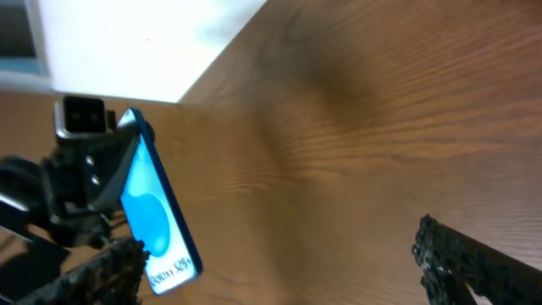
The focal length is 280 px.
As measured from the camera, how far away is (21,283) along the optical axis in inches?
10.03

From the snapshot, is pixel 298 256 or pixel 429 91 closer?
pixel 429 91

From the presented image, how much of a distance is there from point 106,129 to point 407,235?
35.5 centimetres

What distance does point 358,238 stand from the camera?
0.350 metres

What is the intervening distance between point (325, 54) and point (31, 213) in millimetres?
409

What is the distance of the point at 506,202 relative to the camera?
0.230 meters

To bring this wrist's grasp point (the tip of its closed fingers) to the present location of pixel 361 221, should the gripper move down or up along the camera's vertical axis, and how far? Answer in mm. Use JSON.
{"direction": "down", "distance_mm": 54}

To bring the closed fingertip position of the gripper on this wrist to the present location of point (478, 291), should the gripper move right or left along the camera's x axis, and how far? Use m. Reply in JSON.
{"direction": "right", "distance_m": 0.051}

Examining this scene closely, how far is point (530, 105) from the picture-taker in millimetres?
219

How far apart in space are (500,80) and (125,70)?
0.779m

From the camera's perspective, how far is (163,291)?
233 mm

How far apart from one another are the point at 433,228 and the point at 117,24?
650 mm

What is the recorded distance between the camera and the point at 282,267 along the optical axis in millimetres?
476

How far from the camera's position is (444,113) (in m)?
0.270

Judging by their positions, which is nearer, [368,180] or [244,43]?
[368,180]

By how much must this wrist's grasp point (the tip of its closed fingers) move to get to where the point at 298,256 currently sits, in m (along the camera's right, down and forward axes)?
(0.049, 0.135, 0.349)

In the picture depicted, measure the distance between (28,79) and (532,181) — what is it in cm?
109.4

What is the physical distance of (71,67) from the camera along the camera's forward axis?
2.277 feet

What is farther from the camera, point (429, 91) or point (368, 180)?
point (368, 180)

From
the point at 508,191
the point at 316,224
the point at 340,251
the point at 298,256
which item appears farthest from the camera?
the point at 298,256

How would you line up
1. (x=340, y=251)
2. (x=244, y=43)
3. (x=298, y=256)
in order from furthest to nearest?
(x=244, y=43) > (x=298, y=256) > (x=340, y=251)

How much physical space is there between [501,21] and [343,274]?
324 millimetres

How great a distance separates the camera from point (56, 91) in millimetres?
819

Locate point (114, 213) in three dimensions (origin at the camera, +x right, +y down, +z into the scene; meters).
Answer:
(-0.158, 0.063, 0.280)

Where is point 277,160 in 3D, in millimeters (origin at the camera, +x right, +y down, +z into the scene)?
(16, 16, 489)

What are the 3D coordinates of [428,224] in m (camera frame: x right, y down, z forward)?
(0.053, 0.024, 0.091)

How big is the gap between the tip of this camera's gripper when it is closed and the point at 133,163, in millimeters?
195
